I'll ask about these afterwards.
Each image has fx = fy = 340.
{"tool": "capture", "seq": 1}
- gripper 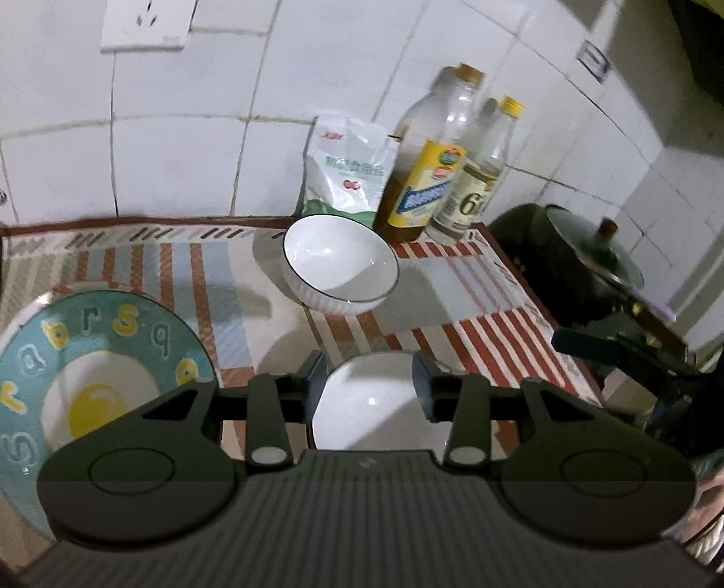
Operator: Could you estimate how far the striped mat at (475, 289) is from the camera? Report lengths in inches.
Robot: Approx. 18.9in.
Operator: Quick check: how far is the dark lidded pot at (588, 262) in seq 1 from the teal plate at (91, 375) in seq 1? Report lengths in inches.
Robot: Approx. 25.9in.
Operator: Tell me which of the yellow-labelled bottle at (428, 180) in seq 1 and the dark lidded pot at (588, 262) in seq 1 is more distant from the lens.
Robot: The dark lidded pot.
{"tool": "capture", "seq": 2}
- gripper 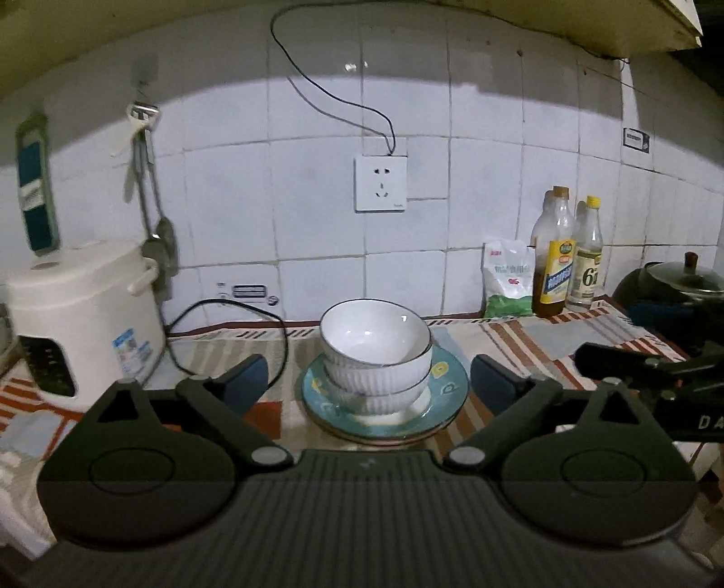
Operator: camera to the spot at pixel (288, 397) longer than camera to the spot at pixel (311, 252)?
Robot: No.
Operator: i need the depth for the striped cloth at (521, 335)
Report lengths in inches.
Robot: Approx. 22.5in.
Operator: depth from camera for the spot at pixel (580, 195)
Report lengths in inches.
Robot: Approx. 24.1in.
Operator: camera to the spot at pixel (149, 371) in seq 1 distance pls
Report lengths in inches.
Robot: Approx. 8.4in.
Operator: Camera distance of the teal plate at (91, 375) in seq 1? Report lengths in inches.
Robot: Approx. 7.5in.
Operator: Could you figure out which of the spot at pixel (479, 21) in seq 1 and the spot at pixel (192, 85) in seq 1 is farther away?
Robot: The spot at pixel (479, 21) in seq 1.
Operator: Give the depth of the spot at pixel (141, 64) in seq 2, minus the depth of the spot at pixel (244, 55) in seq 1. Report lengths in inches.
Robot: 5.7in.
